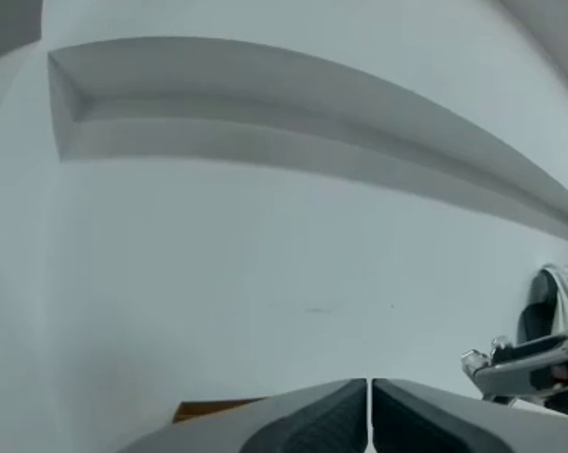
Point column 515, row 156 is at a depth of 45.7 cm.
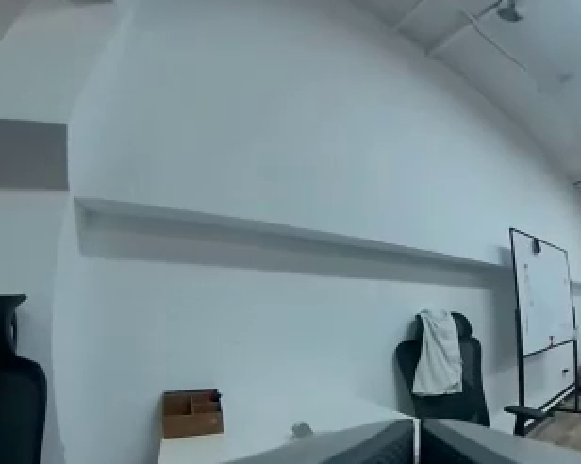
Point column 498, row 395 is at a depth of 149.0 cm.
